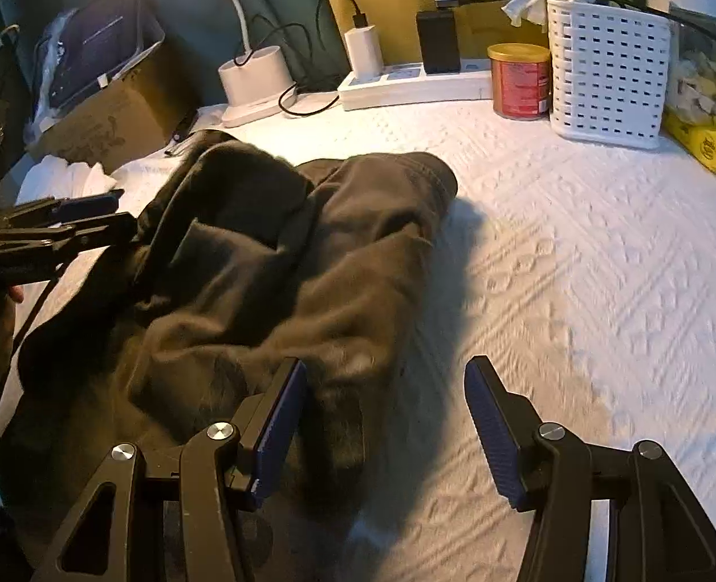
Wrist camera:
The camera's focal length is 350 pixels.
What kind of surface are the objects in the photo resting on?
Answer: They are resting on a surface covered with a white, textured cloth.
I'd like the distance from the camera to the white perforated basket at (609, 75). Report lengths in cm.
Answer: About 17.0 cm.
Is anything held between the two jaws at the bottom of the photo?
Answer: No, the jaws are open and hold nothing
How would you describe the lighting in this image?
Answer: Uneven, with warm light and distinct shadows
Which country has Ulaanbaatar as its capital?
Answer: Mongolia
